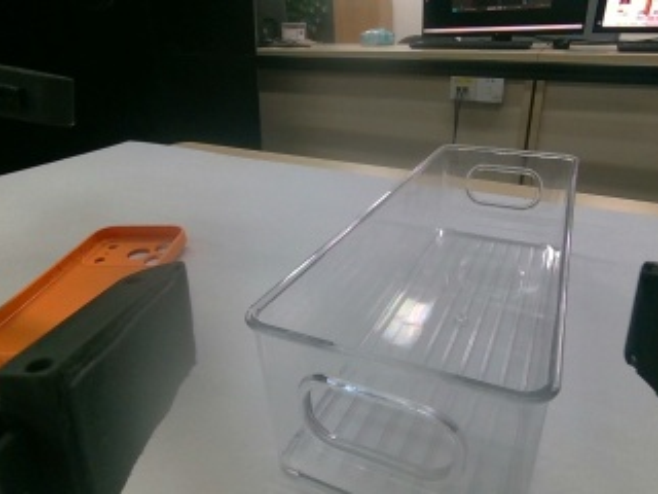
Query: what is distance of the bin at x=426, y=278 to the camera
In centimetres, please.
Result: 30.5 cm
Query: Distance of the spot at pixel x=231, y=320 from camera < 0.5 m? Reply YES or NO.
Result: YES
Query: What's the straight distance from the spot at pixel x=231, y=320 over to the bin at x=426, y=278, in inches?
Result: 5.2 in
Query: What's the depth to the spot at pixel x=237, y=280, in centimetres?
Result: 32.0 cm
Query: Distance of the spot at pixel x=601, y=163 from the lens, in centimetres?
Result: 134.8 cm
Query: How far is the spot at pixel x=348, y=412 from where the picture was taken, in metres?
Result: 0.186 m
